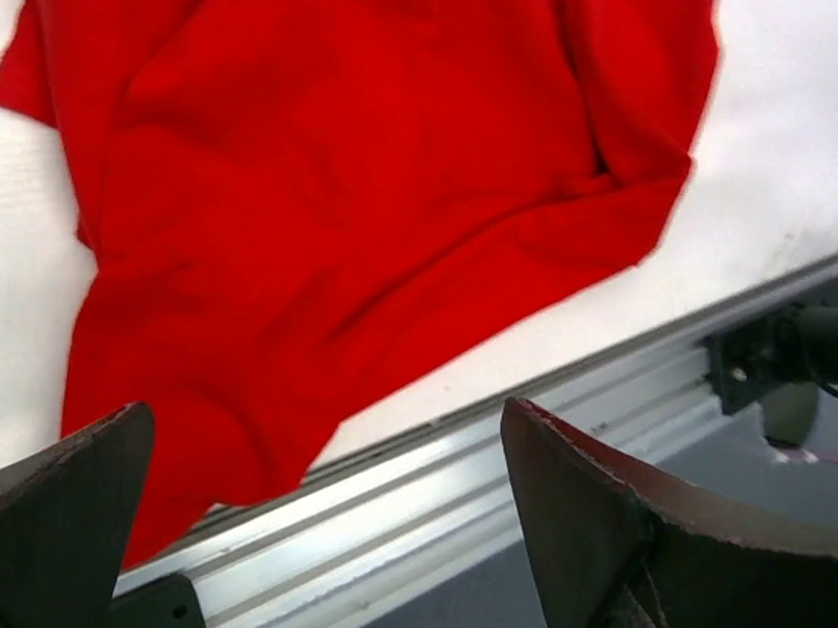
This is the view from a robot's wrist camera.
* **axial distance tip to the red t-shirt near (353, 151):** 7.2 in
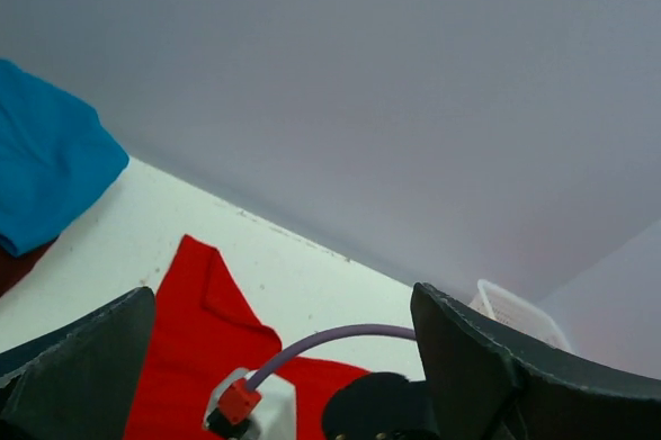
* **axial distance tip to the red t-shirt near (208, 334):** 7.1 in
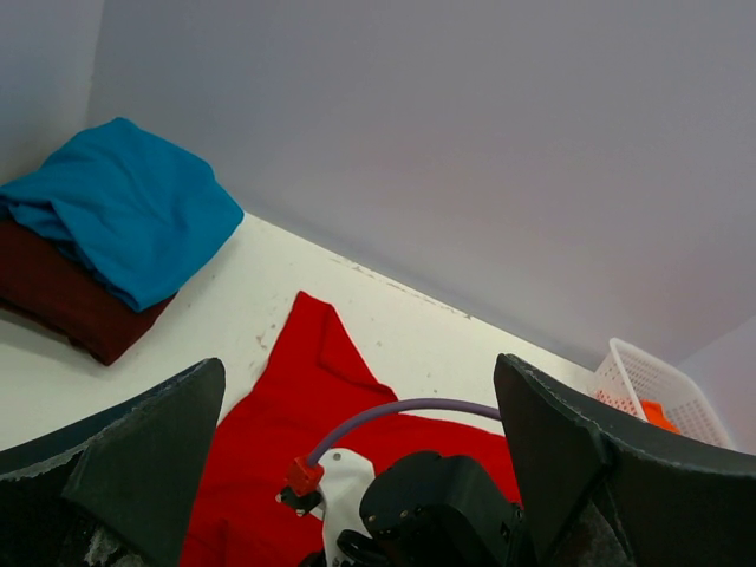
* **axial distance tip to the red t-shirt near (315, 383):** 8.5 in
